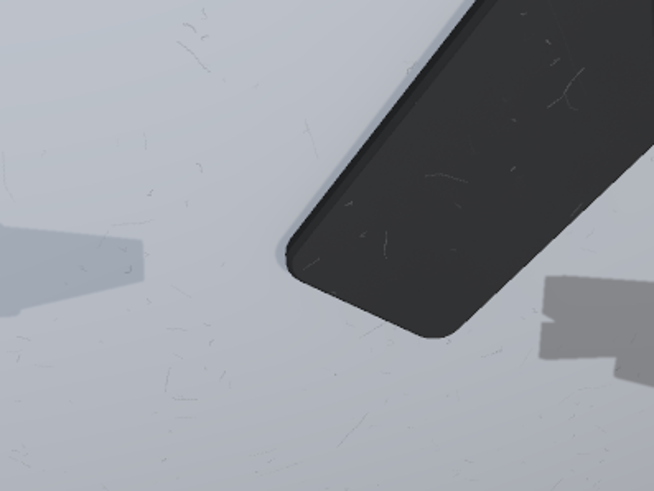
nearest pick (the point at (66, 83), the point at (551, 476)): The point at (66, 83)
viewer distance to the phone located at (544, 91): 19.1 cm
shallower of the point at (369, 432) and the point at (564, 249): The point at (564, 249)
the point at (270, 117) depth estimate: 19.9 cm
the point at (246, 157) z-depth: 20.6 cm
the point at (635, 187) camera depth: 22.3 cm
